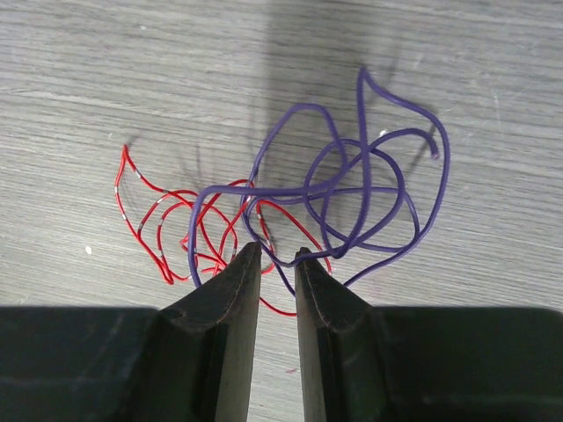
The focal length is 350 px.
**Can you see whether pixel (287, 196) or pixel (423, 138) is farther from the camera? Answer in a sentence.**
Of pixel (287, 196) and pixel (423, 138), the one with the larger depth is pixel (287, 196).

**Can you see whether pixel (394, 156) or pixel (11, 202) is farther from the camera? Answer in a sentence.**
Of pixel (394, 156) and pixel (11, 202), the one with the larger depth is pixel (11, 202).

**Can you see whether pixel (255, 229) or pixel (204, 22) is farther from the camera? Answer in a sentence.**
Of pixel (255, 229) and pixel (204, 22), the one with the larger depth is pixel (255, 229).

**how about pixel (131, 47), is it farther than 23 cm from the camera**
nope

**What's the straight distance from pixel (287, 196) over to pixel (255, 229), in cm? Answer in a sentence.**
A straight line from pixel (287, 196) to pixel (255, 229) would be 2.6 cm long.

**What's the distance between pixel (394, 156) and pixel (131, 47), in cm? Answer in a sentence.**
Pixel (131, 47) lies at a distance from pixel (394, 156) of about 10.5 cm.

